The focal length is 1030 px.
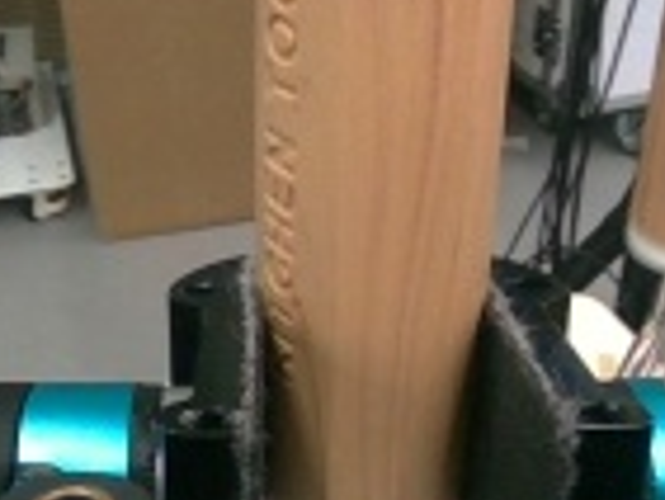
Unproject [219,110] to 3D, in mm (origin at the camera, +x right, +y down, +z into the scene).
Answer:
(-209, -251, 1867)

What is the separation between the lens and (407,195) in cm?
8.8

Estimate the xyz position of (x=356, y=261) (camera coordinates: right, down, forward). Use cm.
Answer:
(0.2, 0.1, 8.9)

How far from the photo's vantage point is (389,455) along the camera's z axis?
3.77 inches

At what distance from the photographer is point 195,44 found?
5.874 ft

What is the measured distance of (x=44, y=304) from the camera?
1.752 meters

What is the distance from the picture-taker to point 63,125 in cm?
214.7

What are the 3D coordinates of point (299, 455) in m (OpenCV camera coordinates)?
(-0.003, 0.020, 0.097)

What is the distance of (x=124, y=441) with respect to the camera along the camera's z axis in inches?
3.16

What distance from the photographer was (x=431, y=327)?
0.092m

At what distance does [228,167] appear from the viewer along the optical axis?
1.930m

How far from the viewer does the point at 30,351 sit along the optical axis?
164.4 centimetres
